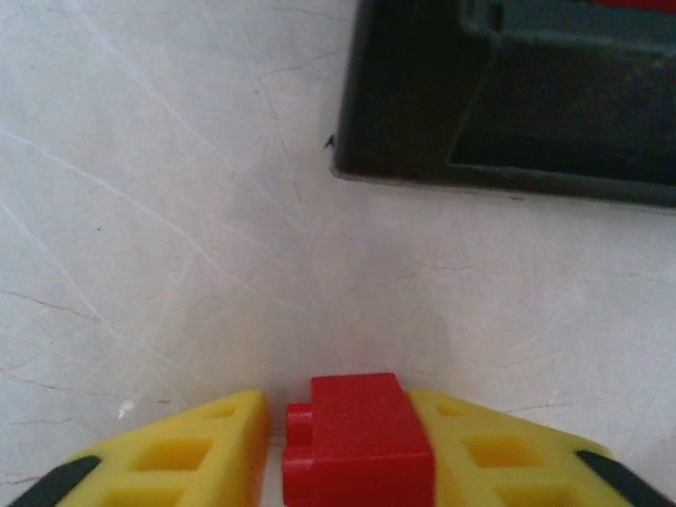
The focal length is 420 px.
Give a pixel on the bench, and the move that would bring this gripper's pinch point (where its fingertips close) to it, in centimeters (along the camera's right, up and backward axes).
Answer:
(158, 211), offset (-3.7, 4.4, 0.6)

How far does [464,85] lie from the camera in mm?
47

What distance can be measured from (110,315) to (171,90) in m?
0.05

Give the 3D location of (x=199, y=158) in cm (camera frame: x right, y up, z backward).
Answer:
(-2.8, 2.0, -8.6)

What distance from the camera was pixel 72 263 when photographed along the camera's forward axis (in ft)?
0.28

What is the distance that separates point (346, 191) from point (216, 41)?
4.0cm

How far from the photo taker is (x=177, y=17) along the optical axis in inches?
3.24

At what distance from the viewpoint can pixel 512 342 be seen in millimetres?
97

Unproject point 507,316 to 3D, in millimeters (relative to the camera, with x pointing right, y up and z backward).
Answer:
(41, -14, -96)

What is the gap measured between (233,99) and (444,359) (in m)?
0.07

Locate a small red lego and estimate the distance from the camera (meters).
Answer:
(357, 442), 0.070 meters

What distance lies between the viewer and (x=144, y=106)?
8.4 centimetres

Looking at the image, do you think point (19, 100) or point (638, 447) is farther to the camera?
point (638, 447)

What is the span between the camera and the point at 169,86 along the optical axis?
0.08 m

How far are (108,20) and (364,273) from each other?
7.3 centimetres

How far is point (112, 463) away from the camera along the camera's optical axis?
0.201 ft

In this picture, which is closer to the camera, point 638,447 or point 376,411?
point 376,411

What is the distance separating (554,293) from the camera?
0.314 ft

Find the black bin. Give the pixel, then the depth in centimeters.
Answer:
(423, 106), 4.9 centimeters
